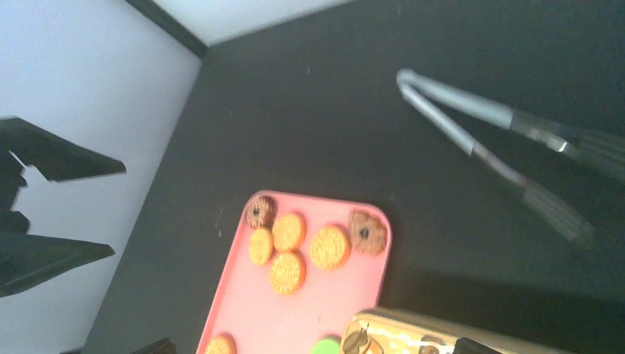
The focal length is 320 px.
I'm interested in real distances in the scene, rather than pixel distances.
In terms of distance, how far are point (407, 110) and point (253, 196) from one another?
0.24 metres

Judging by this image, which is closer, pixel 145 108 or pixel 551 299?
pixel 551 299

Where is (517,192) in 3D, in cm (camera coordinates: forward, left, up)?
(27.3, -18.0, -1.3)

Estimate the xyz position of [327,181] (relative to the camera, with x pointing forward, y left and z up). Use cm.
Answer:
(39.6, -2.3, -0.4)

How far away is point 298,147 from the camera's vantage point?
44.8 cm

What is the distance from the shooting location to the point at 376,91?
40.4 cm

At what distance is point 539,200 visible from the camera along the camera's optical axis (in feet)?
0.86

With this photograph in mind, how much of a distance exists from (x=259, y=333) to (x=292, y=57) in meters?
0.42

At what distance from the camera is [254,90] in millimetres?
565

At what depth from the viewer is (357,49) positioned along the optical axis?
1.480 feet

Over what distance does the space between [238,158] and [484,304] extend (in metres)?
0.39

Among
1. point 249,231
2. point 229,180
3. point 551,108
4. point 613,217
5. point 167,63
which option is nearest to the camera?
point 613,217

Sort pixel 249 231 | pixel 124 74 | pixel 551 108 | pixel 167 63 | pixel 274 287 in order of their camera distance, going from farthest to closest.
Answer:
pixel 167 63 > pixel 124 74 > pixel 249 231 > pixel 274 287 > pixel 551 108

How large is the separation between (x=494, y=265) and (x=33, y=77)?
76.1 cm

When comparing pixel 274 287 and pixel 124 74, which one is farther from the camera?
pixel 124 74

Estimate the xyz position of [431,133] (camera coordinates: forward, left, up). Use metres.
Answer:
(0.340, -0.131, 0.047)

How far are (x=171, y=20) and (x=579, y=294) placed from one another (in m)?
0.84

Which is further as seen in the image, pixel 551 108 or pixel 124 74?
pixel 124 74

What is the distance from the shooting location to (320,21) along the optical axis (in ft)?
1.73

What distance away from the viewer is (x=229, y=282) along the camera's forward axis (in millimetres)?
423

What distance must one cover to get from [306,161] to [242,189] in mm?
118

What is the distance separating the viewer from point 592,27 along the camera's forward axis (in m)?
0.29

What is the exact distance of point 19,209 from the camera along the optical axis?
1.867 ft
